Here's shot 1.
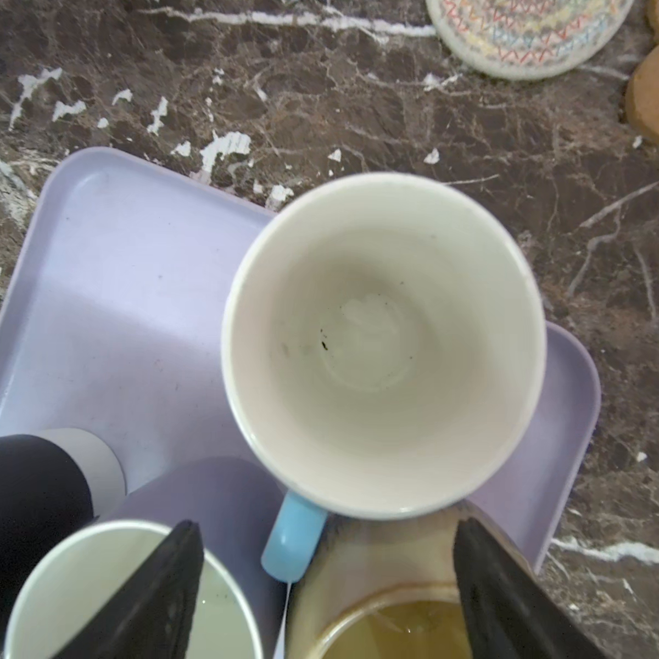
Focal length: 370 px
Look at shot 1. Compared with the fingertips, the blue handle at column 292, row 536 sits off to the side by 0.8 centimetres to the left.
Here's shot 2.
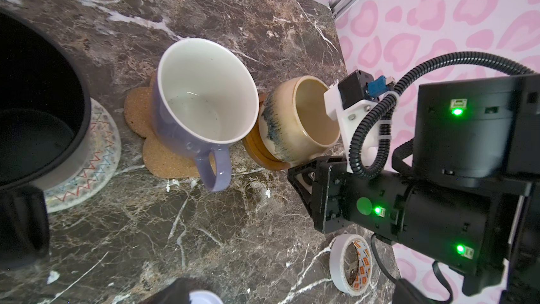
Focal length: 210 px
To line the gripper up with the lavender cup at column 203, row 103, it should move 10.2 centimetres to the left and 3.6 centimetres up.
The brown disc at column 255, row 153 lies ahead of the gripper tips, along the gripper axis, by 21.2 centimetres.
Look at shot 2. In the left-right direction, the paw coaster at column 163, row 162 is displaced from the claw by 13.2 centimetres to the left.
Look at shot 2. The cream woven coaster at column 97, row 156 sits 21.1 centimetres from the gripper's fingertips.
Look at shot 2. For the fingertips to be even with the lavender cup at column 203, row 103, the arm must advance 21.0 centimetres.
